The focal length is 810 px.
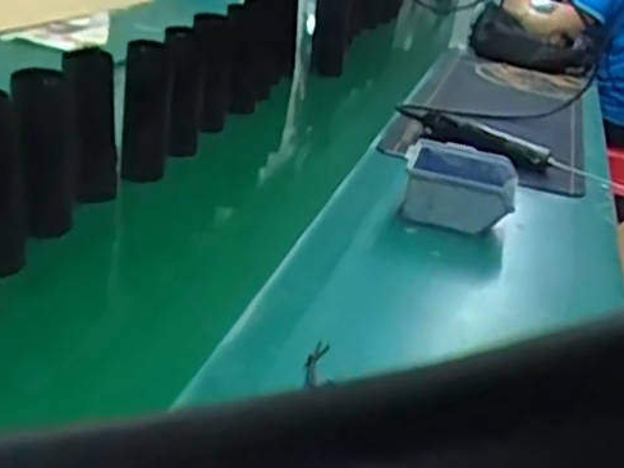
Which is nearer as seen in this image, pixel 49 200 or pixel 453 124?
pixel 49 200

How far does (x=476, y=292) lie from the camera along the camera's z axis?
89.4 cm

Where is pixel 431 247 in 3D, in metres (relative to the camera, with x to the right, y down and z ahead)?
(0.142, 0.016, 0.961)

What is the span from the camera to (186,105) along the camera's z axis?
1.125 metres

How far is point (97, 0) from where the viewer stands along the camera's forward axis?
211.4 centimetres

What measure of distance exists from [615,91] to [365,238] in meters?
1.847

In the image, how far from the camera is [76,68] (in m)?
0.877

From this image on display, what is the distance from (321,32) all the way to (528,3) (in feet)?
3.166

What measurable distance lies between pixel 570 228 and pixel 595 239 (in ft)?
0.114

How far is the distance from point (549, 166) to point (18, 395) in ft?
2.715

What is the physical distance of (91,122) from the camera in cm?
91.9

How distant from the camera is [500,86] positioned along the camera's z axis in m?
1.725

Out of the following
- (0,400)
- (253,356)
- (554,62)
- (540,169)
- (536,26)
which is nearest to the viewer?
(253,356)

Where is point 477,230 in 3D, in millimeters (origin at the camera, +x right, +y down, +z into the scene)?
(207, -4, 1014)

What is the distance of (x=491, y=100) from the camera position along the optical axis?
166.1cm

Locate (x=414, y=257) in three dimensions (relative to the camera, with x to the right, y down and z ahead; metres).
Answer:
(0.117, 0.027, 0.922)

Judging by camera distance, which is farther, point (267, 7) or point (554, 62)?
point (554, 62)

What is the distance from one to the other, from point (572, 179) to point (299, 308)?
642mm

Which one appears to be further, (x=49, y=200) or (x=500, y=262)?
(x=500, y=262)

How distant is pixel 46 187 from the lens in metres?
0.872

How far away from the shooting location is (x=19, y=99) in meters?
0.791

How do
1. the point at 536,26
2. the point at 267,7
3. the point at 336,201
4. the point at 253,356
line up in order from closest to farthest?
the point at 253,356, the point at 336,201, the point at 267,7, the point at 536,26

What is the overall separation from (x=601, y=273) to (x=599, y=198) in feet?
0.770
